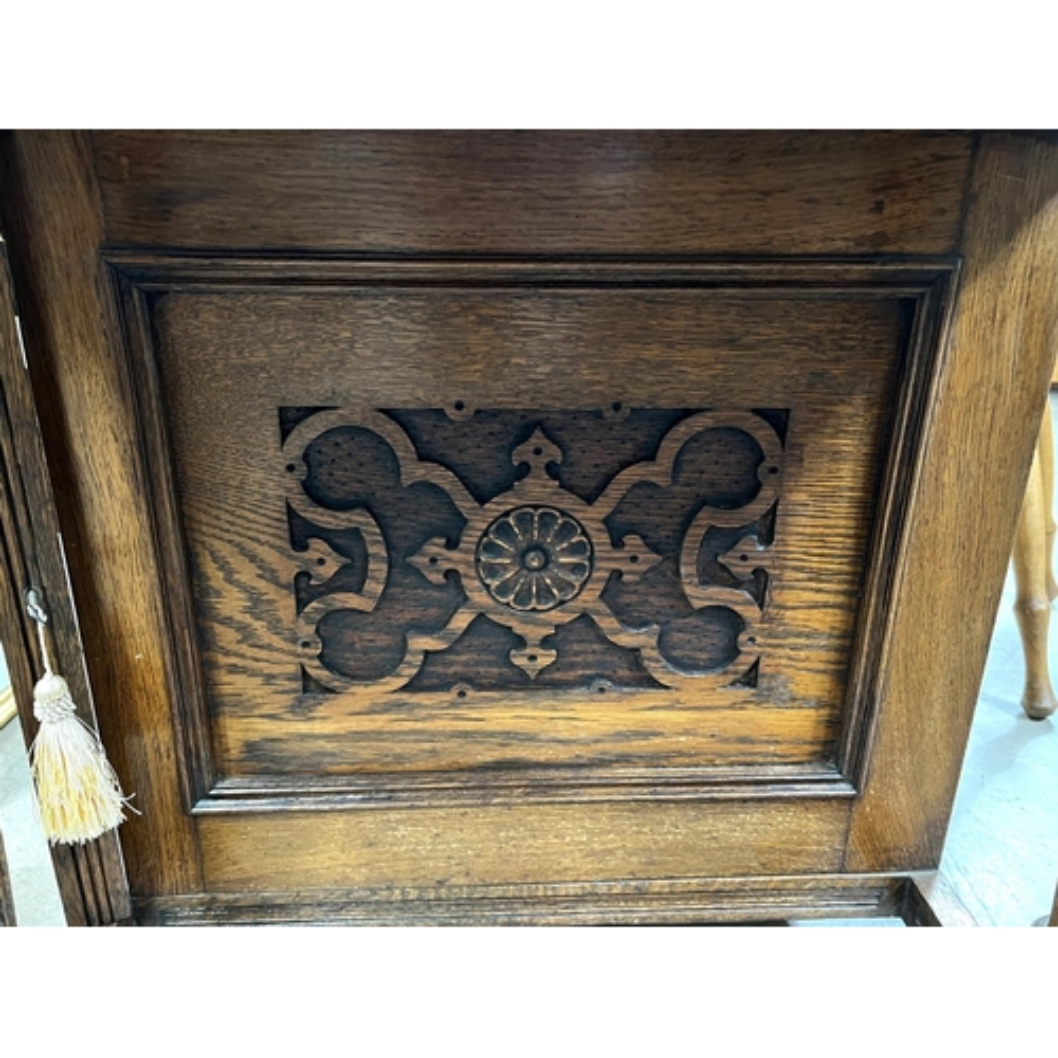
<question>For a two-finger grasp, how wide is the cream tassel seen at (68, 762)?</question>
<answer>3.3cm</answer>
<question>Length of the panel frame moulding?</question>
<answer>33.7cm</answer>
<question>the wooden fretwork panel seen at (521, 532), width</question>
<answer>31.4cm</answer>
<question>The panel frame moulding — depth?</question>
<answer>61.5cm</answer>
<question>wondering how long the cream tassel seen at (68, 762) is</question>
<answer>11.5cm</answer>
